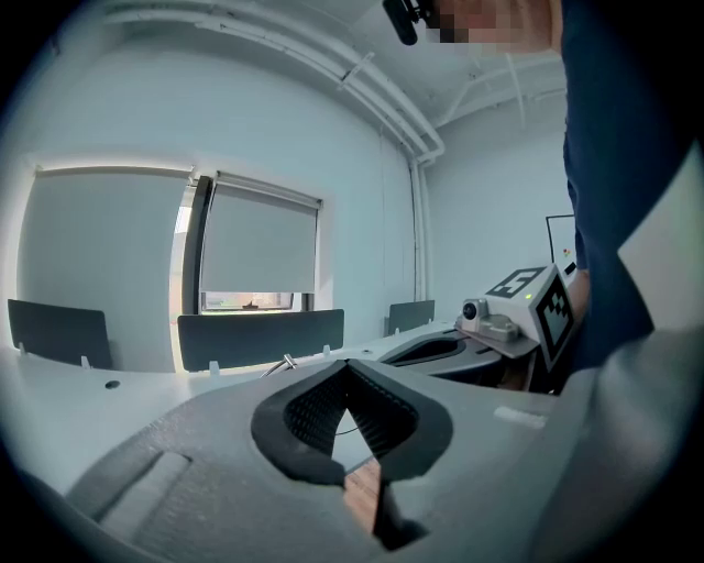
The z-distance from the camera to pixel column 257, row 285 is 89.4 centimeters.
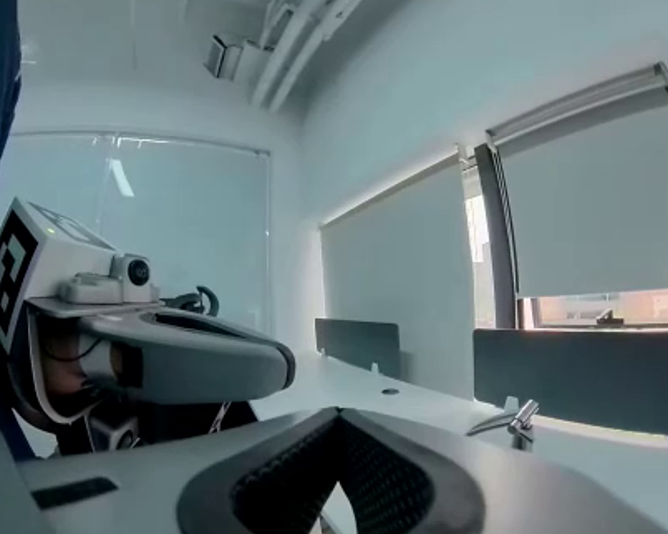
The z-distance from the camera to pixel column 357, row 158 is 143.1 centimeters.
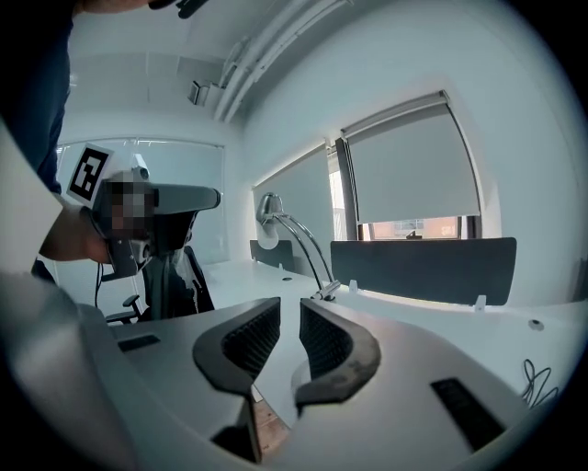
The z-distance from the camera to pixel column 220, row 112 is 141.2 centimeters.
